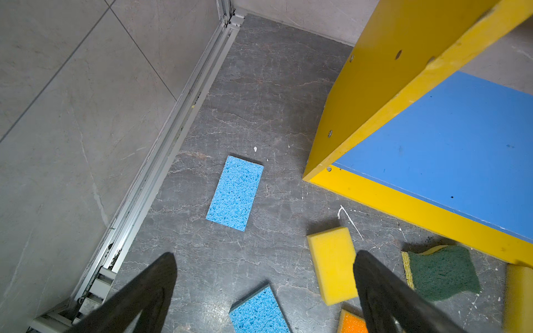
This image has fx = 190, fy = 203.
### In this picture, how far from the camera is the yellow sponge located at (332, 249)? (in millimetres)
I'd estimate 317mm.

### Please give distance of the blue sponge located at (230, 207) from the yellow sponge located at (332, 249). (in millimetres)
Approximately 191mm.

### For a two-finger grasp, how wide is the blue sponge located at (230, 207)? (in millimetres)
My estimate is 74mm.

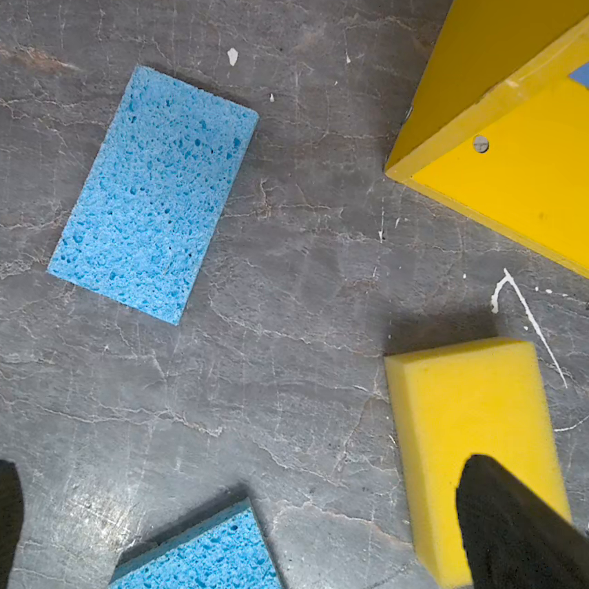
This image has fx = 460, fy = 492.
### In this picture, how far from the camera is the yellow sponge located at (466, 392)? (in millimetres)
I'd estimate 230mm.

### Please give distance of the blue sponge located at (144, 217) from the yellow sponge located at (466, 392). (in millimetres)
Approximately 186mm.

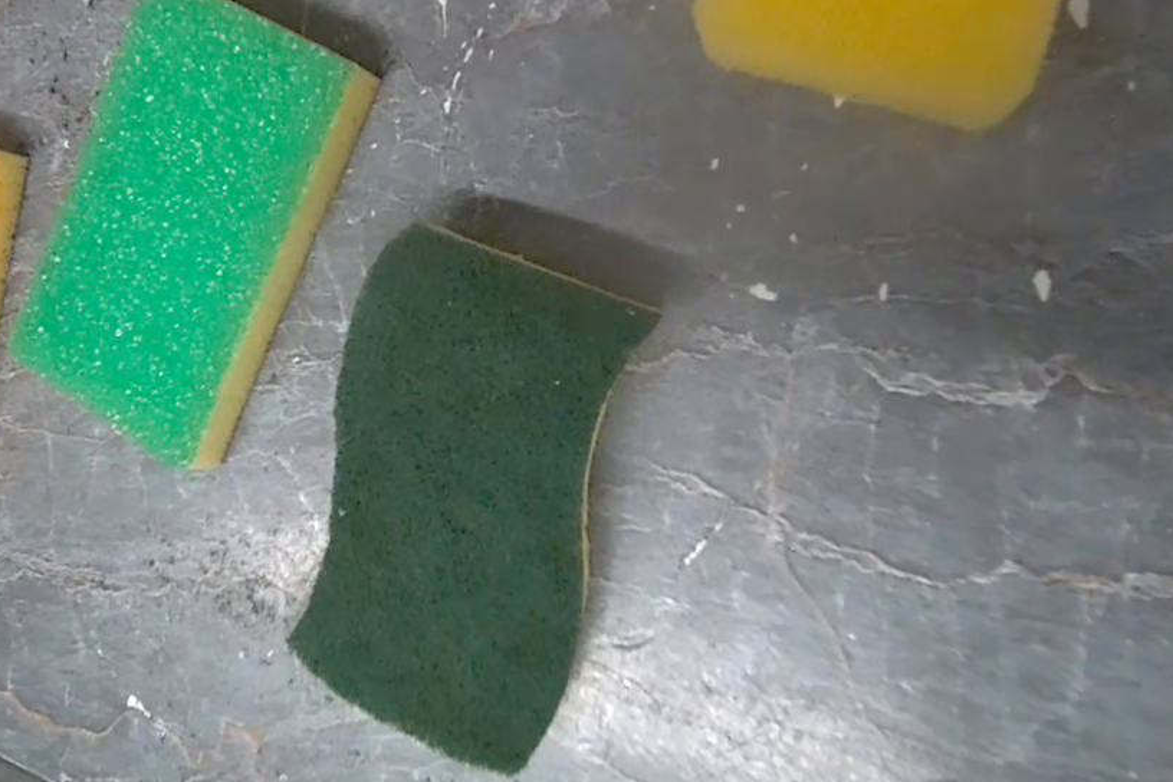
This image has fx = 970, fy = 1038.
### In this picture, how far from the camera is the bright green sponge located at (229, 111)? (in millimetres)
I'd estimate 258mm.

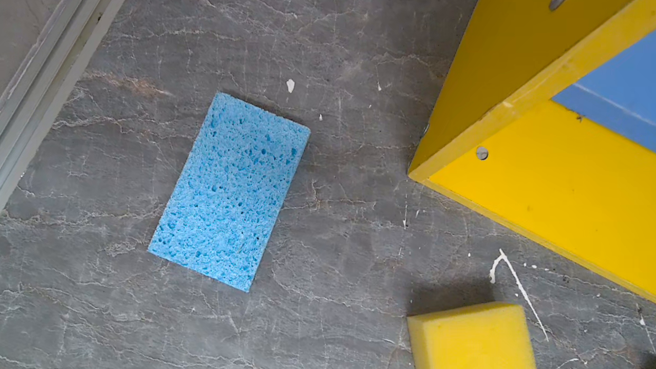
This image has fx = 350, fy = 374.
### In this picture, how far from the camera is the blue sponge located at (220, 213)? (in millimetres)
I'd estimate 250mm.

